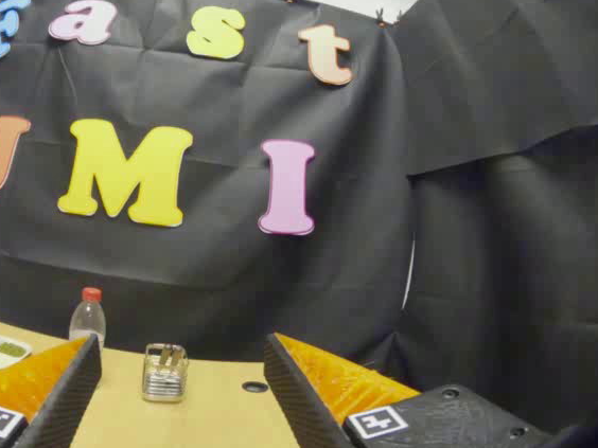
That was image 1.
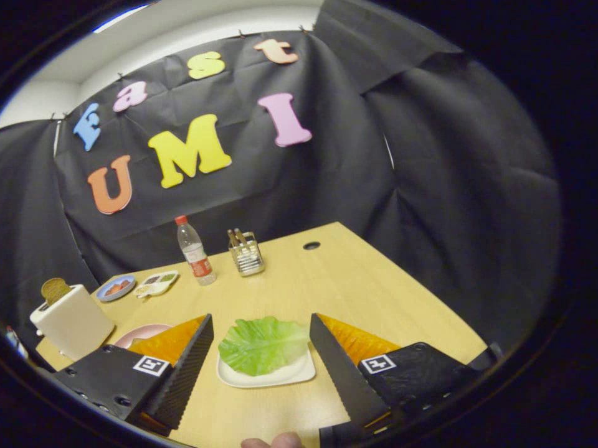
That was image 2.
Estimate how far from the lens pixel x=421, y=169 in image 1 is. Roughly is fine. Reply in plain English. Pixel x=421, y=169 in image 1 sits 107 cm from the camera.
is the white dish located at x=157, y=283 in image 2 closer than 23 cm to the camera no
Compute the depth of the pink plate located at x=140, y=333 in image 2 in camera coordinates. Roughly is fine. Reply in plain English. The camera is separated from the pink plate located at x=140, y=333 in image 2 by 26 cm.
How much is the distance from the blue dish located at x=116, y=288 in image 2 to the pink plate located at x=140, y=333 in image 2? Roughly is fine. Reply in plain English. Between the blue dish located at x=116, y=288 in image 2 and the pink plate located at x=140, y=333 in image 2, the distance is 43 cm.
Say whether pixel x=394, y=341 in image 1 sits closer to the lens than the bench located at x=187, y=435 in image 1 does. no
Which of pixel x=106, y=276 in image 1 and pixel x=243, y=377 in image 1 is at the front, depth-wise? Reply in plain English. Depth-wise, of pixel x=106, y=276 in image 1 and pixel x=243, y=377 in image 1, the nearer is pixel x=243, y=377 in image 1.
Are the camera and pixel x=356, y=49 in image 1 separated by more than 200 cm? no
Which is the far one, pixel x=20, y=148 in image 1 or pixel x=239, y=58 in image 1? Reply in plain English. Checking pixel x=20, y=148 in image 1 against pixel x=239, y=58 in image 1, the farther from the camera turns out to be pixel x=239, y=58 in image 1.
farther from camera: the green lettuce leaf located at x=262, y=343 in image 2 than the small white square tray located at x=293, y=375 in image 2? yes
